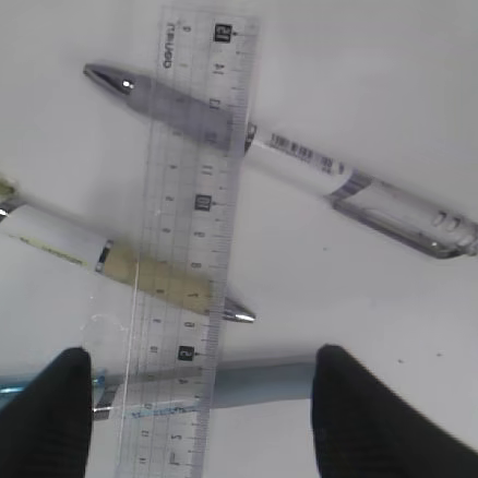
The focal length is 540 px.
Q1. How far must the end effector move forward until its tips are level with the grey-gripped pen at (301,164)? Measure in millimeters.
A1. around 56mm

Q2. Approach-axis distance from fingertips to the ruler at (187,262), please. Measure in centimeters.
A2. around 5.2cm

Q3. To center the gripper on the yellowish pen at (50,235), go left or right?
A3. left

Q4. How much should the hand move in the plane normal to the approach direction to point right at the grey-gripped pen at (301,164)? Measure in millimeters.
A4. right by 30mm, up by 38mm

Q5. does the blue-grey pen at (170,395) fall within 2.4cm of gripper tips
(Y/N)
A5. N

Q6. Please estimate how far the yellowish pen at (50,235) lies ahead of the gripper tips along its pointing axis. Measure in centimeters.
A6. around 5.2cm

